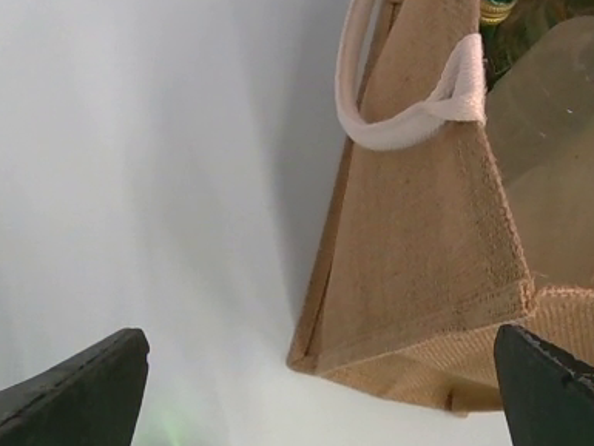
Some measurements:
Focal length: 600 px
How far from the camera would you say the table located at 59,122 is? Don't guess: give 'skip' if it isn't shown.
Looks like 43.7 cm.
Under 86 cm from the camera, the spot at pixel 332,332? (yes/no)
Yes.
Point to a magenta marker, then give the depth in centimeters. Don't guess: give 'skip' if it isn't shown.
skip
